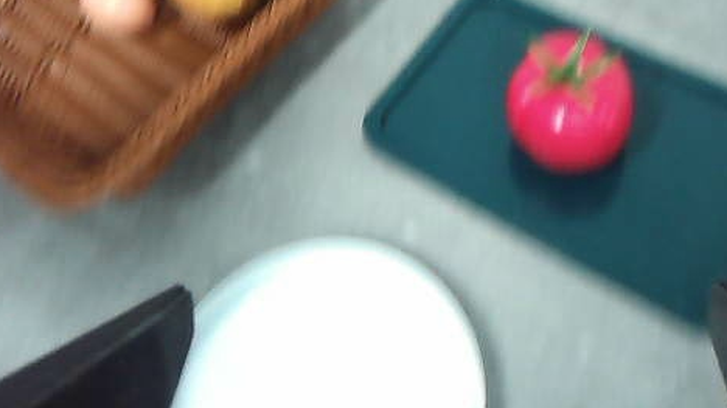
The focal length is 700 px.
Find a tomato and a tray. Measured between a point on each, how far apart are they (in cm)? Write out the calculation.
Tomato: pixel (569, 101), depth ~ 39.9 cm
Tray: pixel (702, 188), depth ~ 43.4 cm
Difference across the image ~ 10.3 cm
Depth difference = 43.4 - 39.9 = 3.5 cm
Straight-line distance = sqrt(difference across the image**2 + depth difference**2) = sqrt(10.3**2 + 3.5**2) = 10.9 cm
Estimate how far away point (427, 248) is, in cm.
43.8
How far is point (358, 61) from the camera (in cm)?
51.4
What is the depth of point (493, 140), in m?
0.466
